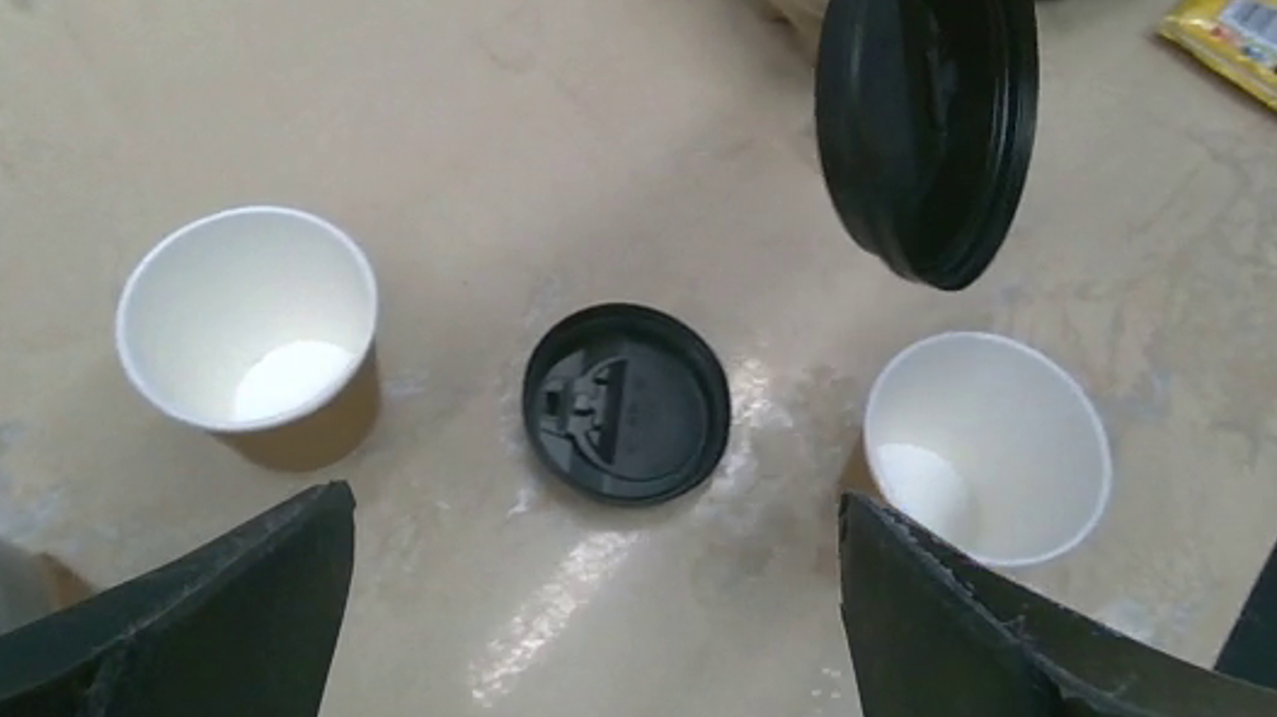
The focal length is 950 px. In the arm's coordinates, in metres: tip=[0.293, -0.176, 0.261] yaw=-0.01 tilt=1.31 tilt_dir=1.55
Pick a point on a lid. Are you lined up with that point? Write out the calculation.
Lid: pixel (623, 398)
Where the gripper would land, going straight down: (584, 706)
Error right in the image ≈ 0.014 m
Error up in the image ≈ 0.128 m
Image right, in the arm's axes = (cos(yaw), sin(yaw)) = (cos(-0.01), sin(-0.01)) = (1.000, -0.010)
Image up, in the arm's axes = (-sin(yaw), cos(yaw)) = (0.010, 1.000)
Move = error right · image right + error up · image up = 0.014 · (1.000, -0.010) + 0.128 · (0.010, 1.000) = (0.015, 0.128) m
Goal = tip + move = (0.293, -0.176) + (0.015, 0.128) = (0.308, -0.048) m
Length of the move = √(0.015² + 0.128²) = 0.129 m
Lined up (within 0.02 m)? 0.129 ≥ 0.02, so no
